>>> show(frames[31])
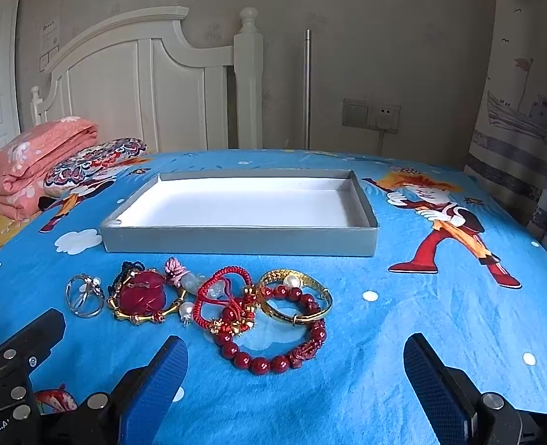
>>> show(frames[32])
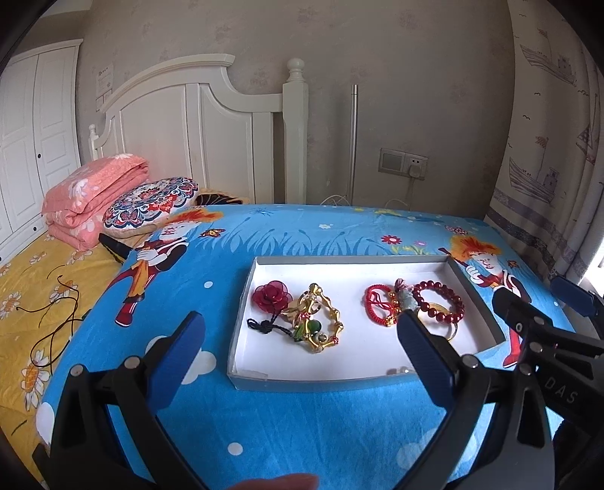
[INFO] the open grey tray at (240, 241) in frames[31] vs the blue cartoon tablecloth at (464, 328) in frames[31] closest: blue cartoon tablecloth
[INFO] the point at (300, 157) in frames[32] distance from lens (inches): 30.0
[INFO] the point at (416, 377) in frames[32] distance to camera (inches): 6.9
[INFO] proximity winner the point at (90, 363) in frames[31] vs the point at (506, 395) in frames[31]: point at (506, 395) in frames[31]
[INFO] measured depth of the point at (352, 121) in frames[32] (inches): 24.9
